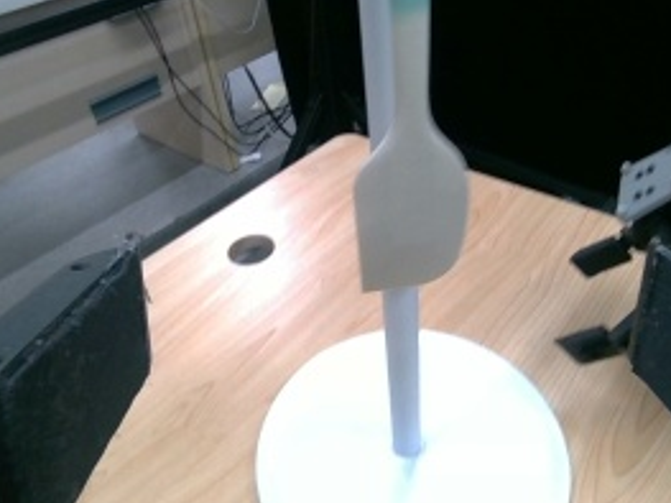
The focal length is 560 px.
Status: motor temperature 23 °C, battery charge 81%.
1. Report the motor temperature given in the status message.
23 °C
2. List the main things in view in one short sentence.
A spatula hangs by a white pole with a round base on a wooden table, with black gripper parts at the sides and cables on the floor behind.
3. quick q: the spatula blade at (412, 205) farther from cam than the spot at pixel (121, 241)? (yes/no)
no
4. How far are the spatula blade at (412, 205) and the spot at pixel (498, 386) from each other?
approximately 23.8 cm
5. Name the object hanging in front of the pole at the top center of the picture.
a spatula
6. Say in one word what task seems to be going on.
hanging
